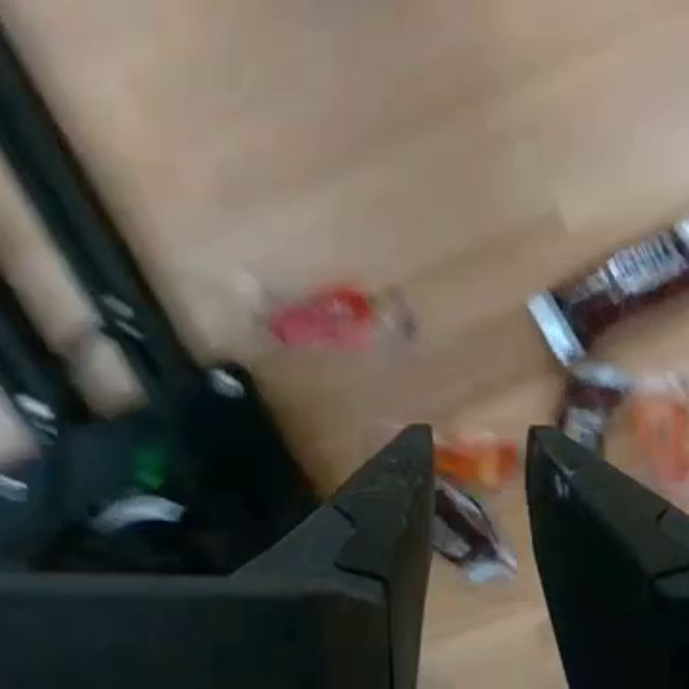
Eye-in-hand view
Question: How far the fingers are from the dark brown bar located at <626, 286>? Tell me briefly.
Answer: The distance separating the dark brown bar located at <626, 286> from the fingertips is 194 millimetres.

